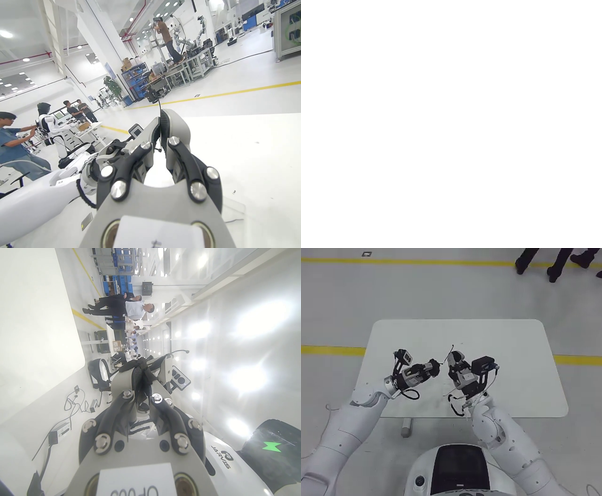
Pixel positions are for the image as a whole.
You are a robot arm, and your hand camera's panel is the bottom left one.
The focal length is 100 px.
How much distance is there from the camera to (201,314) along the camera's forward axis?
4.879 metres

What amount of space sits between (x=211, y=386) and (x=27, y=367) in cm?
538.2

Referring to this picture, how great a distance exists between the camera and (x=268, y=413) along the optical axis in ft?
9.994

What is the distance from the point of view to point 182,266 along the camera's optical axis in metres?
4.788

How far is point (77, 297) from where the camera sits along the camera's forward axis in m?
2.293

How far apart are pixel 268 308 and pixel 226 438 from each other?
450.0 centimetres

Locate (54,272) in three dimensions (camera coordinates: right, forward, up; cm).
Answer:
(-39.2, 45.5, 42.9)

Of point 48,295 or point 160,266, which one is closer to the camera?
point 48,295

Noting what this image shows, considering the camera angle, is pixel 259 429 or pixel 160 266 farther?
pixel 160 266

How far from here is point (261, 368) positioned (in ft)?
10.187

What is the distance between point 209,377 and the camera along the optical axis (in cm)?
462.1

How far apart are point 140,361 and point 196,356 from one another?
224.06 inches

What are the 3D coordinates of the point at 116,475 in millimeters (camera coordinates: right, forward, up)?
(-13, 49, -49)

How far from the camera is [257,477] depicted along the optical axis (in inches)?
13.09

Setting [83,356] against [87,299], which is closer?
[83,356]

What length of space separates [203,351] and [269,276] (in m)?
2.699

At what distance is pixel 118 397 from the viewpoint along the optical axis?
0.092m
